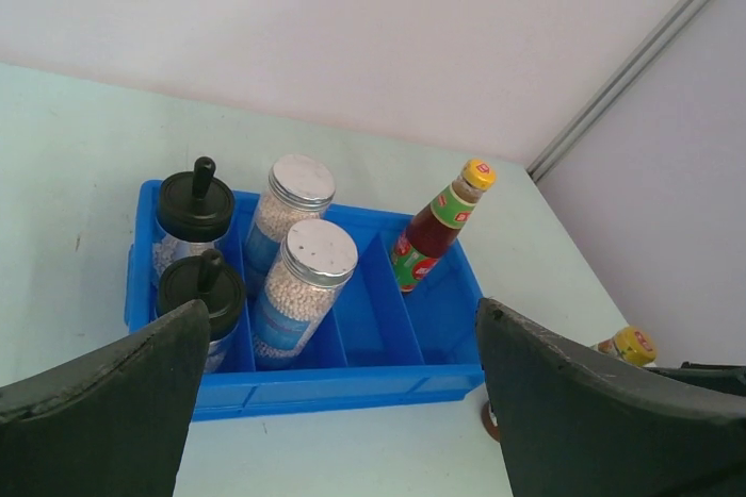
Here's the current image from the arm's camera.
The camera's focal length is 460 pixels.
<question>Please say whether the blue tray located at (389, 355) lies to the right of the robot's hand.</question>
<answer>yes</answer>
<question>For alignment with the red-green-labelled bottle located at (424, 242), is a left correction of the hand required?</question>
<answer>no</answer>
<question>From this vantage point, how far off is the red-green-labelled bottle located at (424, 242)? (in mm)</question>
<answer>485</answer>
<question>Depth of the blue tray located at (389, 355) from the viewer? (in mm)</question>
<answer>486</answer>
